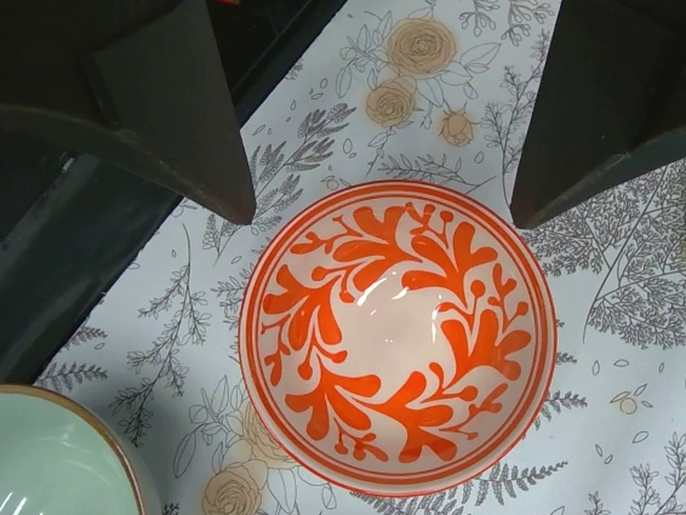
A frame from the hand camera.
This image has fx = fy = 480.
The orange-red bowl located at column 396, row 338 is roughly 11.4 cm across.
